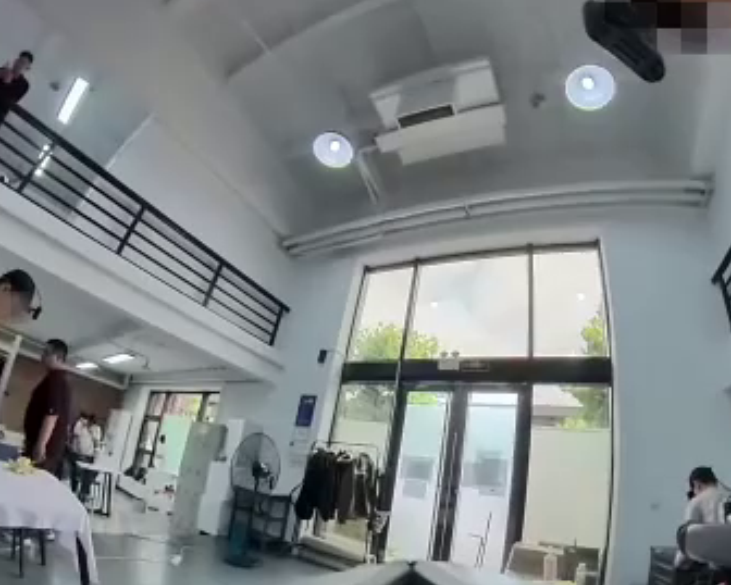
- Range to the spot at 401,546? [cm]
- The depth is 303 cm.
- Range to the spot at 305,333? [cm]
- The depth is 520 cm.
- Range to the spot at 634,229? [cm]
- The depth is 365 cm.
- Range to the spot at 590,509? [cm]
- The depth is 235 cm.
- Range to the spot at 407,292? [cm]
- The depth is 512 cm.
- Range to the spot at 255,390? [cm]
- The depth is 511 cm.
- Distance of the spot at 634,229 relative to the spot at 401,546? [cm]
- I get 508 cm.
